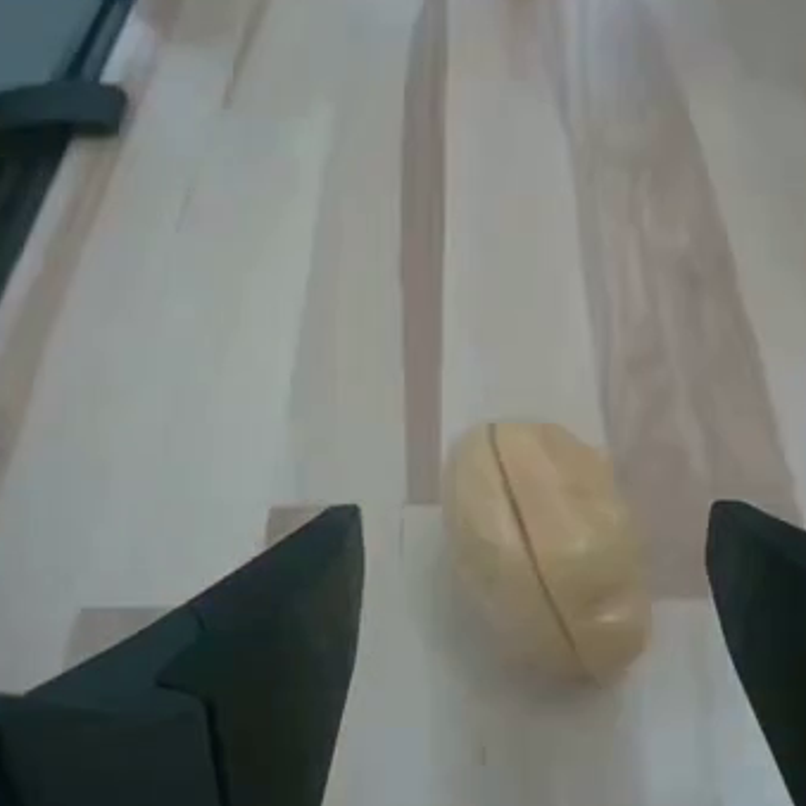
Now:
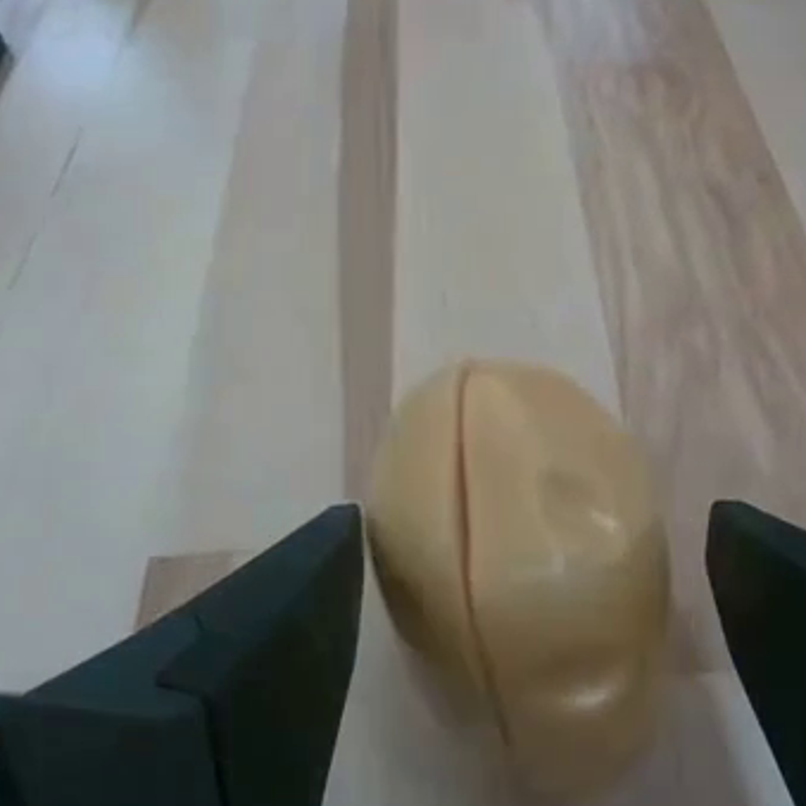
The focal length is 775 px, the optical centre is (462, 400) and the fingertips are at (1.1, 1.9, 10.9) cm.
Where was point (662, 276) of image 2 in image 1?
[638, 328]
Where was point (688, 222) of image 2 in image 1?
[660, 288]
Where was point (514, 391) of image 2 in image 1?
[537, 441]
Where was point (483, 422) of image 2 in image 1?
[518, 459]
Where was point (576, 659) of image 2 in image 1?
[600, 596]
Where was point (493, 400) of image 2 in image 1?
[523, 447]
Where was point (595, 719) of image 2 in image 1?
[615, 630]
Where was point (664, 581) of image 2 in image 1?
[642, 540]
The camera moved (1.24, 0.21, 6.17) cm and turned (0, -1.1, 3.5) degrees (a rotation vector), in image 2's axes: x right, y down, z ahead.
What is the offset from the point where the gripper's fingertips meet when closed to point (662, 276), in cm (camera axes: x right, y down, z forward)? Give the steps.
Match in image 1: (638, 328)
Lens distortion: small
Corrected for the turn = (638, 328) rotated by (0, 1.1, -3.5) degrees = (649, 317)
Shift in y = 317 - 276 = 41 px
Pixels from centre = 317 - 400 = -83 px
Depth = (focal length × move down - pixels from centre × move ahead) / shift = (775 × 0.21 - (-83) × 6.17) / 41 = (162.75 - (-512.11)) / 41 = 674.86 / 41 = 16.5 cm
Right of the camera = (x - centre x) × depth / focal length = (662 - 462) × 16.5 / 775 = 4.3 cm
Down from the camera = (y - centre y) × depth / focal length = (276 - 400) × 16.5 / 775 = -2.6 cm
From the fingertips = (right, down, depth) - fingertips = (4.3, -2.6, 16.5) - (1.1, 1.9, 10.9) = (3.2, -4.5, 5.6) cm
Between the fingers? no
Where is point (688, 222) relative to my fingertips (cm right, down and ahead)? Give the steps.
Match in image 1: (660, 288)
Lens distortion: small
Corrected for the turn = (660, 288) rotated by (0, 1.1, -3.5) degrees = (669, 275)
Shift in y = 275 - 222 = 53 px
Pixels from centre = 275 - 400 = -125 px
Depth = (focal length × move down - pixels from centre × move ahead) / shift = (775 × 0.21 - (-125) × 6.17) / 53 = (162.75 - (-771.25)) / 53 = 934 / 53 = 17.6 cm
Right of the camera = (x - centre x) × depth / focal length = (688 - 462) × 17.6 / 775 = 5.1 cm
Down from the camera = (y - centre y) × depth / focal length = (222 - 400) × 17.6 / 775 = -4.0 cm
From the fingertips = (right, down, depth) - fingertips = (5.1, -4.0, 17.6) - (1.1, 1.9, 10.9) = (4.0, -5.9, 6.7) cm
Between the fingers? no
